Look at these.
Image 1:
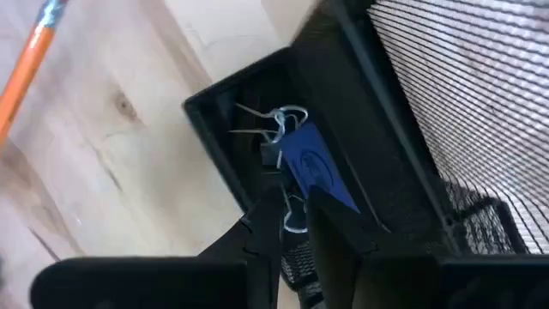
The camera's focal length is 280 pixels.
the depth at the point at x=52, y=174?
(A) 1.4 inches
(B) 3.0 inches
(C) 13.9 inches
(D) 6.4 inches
(D) 6.4 inches
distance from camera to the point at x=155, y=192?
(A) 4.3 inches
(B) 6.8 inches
(B) 6.8 inches
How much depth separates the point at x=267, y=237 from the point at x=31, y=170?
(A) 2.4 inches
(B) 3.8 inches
(B) 3.8 inches
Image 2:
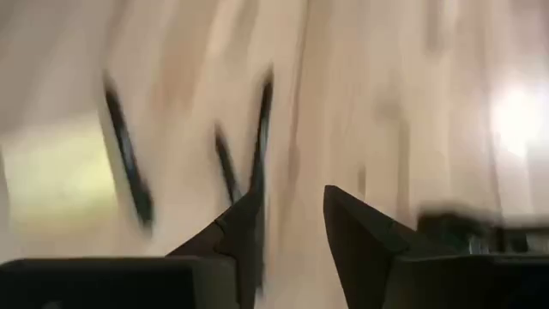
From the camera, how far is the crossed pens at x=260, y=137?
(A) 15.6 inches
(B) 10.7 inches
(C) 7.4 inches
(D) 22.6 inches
(B) 10.7 inches
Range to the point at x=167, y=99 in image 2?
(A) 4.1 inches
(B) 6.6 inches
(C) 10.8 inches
(C) 10.8 inches
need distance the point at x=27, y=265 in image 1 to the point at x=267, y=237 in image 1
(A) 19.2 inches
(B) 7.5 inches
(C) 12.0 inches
(B) 7.5 inches
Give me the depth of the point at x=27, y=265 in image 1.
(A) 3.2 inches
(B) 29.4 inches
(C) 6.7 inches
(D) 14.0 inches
(C) 6.7 inches
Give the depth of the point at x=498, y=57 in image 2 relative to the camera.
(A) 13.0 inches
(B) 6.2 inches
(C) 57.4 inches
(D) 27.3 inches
(A) 13.0 inches
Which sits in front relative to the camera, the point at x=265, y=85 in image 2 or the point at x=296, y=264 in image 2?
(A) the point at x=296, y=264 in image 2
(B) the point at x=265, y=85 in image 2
(A) the point at x=296, y=264 in image 2
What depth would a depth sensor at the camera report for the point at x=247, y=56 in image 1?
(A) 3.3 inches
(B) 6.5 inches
(B) 6.5 inches
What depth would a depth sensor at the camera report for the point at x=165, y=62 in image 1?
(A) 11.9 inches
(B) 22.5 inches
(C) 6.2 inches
(C) 6.2 inches
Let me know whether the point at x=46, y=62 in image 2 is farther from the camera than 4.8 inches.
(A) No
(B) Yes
(B) Yes
